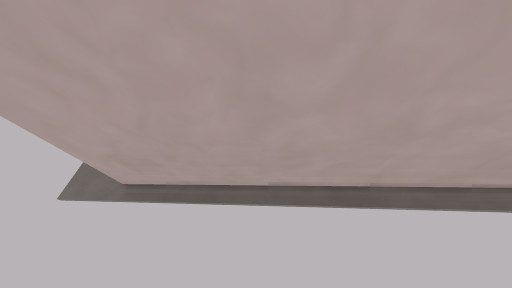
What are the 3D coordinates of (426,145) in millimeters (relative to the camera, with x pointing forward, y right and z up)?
(1189, 1125, -10)

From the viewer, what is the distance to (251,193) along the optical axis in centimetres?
188.3

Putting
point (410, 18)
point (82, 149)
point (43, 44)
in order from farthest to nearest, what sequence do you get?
point (82, 149)
point (43, 44)
point (410, 18)

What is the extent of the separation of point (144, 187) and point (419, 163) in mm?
2673

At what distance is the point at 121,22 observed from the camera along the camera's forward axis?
704 mm

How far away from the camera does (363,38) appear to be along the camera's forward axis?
2.270ft

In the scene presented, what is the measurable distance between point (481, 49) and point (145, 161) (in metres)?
2.175

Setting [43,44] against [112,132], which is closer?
[43,44]

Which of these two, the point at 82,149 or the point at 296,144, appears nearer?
the point at 296,144

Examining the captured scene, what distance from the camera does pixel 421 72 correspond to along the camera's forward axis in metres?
0.786

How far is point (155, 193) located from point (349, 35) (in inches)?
88.08

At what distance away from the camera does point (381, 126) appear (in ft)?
3.523

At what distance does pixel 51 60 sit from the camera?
0.863m

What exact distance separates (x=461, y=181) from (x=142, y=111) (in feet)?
8.401

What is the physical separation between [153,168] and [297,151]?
138.7 centimetres

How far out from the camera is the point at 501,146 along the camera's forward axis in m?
1.146

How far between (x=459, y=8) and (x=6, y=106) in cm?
235.6

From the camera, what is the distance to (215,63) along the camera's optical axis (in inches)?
32.19

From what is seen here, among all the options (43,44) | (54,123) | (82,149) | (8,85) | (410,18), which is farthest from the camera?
(82,149)

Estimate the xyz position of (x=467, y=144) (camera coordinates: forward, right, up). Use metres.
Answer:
(1.153, 1.353, -0.003)

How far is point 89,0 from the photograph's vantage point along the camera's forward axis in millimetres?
652

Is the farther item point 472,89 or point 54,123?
point 54,123

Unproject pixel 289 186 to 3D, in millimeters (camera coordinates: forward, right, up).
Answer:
(1871, 348, -441)
